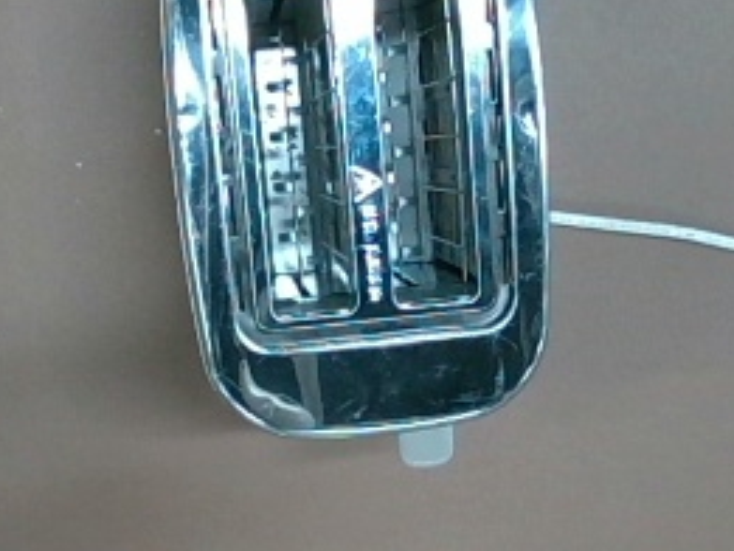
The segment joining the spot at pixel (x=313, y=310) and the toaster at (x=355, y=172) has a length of 62 millimetres.
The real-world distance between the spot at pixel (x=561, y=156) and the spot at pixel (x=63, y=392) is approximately 321 millimetres.
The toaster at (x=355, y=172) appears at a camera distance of 455 millimetres.
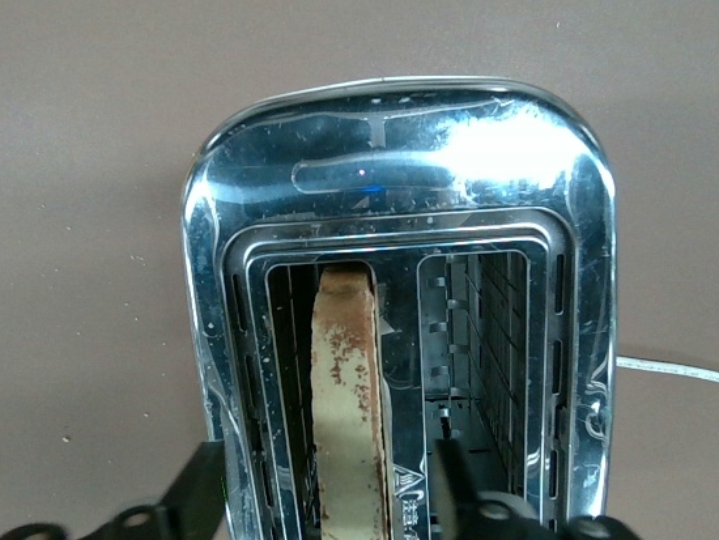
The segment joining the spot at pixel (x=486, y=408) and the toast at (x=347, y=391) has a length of 170 millimetres.
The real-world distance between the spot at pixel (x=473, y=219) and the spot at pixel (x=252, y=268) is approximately 75 millimetres.
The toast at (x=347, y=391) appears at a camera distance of 140 millimetres.
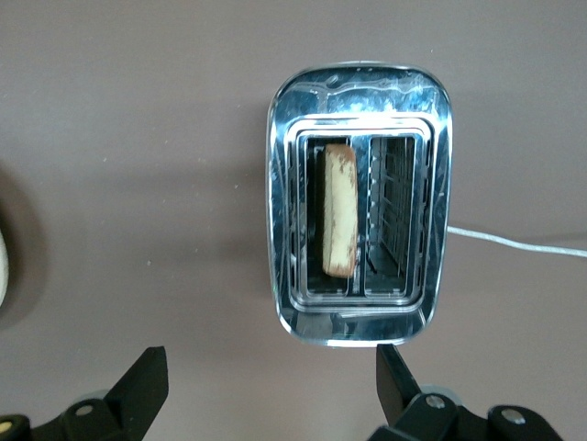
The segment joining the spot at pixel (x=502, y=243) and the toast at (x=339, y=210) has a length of 341 millimetres.
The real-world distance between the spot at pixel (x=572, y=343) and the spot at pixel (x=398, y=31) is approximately 505 millimetres.
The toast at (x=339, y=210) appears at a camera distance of 259 millimetres.
